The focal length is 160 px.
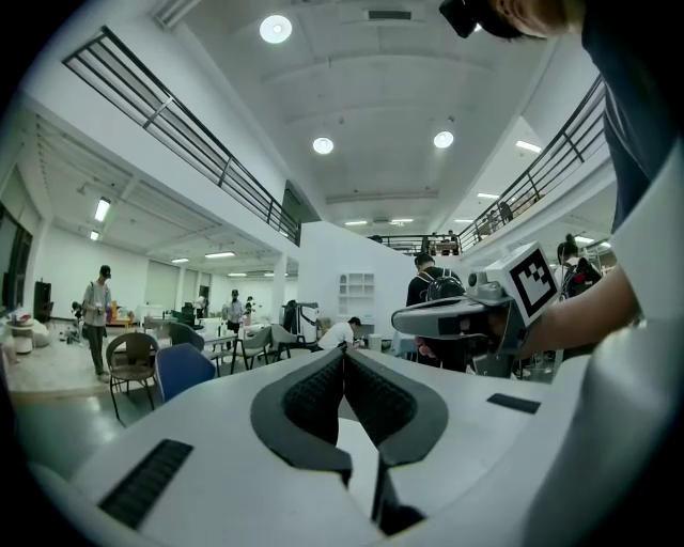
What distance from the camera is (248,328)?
3.705 metres

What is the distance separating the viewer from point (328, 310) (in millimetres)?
4978

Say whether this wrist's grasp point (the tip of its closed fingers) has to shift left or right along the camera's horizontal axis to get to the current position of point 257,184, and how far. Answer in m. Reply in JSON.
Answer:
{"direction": "left", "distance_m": 2.212}

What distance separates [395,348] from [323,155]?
22.162ft

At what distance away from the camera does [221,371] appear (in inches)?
82.49

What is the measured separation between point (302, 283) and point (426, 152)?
6.818 m

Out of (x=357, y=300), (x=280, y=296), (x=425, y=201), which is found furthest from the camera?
(x=425, y=201)

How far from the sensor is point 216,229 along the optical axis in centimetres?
324.7

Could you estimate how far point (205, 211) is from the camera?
7.030 feet

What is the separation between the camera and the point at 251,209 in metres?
3.548

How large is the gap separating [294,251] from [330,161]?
399.3 cm

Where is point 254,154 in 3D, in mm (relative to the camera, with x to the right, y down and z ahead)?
(-2403, -3194, 3528)

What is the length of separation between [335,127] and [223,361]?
24.165 feet

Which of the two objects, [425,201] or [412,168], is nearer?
[412,168]

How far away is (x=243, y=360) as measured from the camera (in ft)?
9.192

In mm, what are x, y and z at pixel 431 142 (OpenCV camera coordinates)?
(3222, -4691, 4530)

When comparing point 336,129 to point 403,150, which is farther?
point 403,150

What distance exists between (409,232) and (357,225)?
11.543 ft

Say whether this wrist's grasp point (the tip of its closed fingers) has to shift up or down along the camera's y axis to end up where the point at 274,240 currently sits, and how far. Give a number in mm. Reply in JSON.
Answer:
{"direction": "up", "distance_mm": 877}

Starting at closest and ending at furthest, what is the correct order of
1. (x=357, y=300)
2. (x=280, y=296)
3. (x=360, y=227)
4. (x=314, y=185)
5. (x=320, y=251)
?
(x=280, y=296) → (x=357, y=300) → (x=320, y=251) → (x=314, y=185) → (x=360, y=227)

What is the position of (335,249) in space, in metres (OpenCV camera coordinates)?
(-0.265, -0.732, 5.450)

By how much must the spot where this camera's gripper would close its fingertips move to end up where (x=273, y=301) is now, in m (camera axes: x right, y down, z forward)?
(-1.967, 0.819, 4.174)

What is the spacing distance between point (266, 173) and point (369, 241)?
3.903 metres

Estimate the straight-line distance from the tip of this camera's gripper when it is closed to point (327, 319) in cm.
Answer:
493.7

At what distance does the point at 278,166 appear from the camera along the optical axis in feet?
15.327

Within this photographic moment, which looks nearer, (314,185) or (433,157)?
(433,157)

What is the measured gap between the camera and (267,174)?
423.6 centimetres
